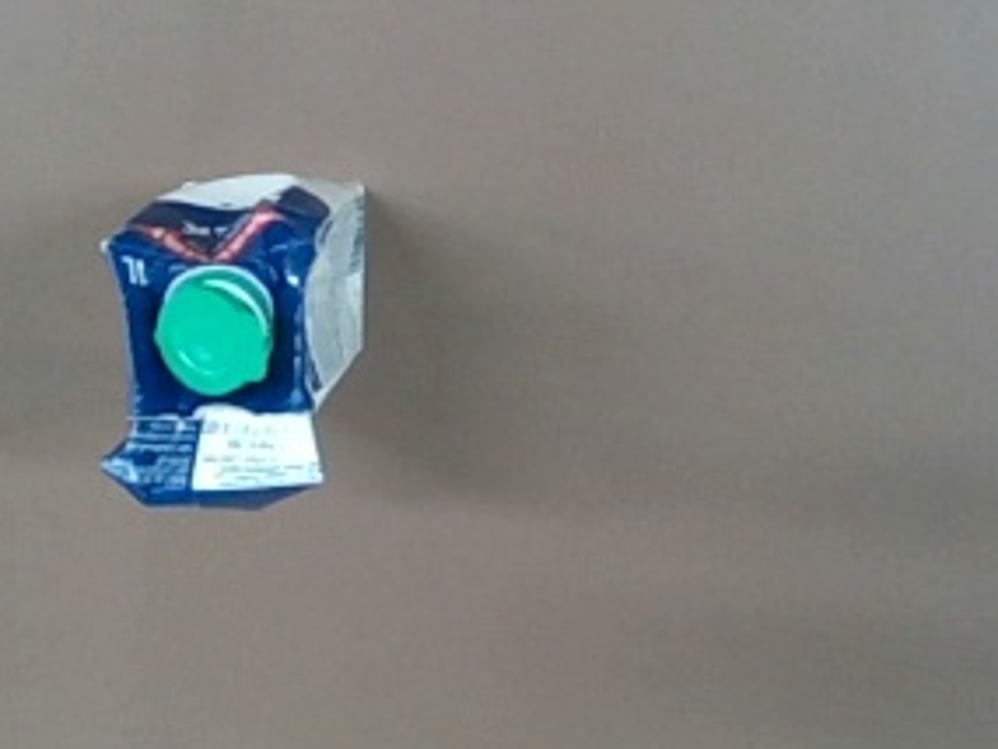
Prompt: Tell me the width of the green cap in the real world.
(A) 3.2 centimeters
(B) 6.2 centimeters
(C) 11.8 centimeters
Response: (A)

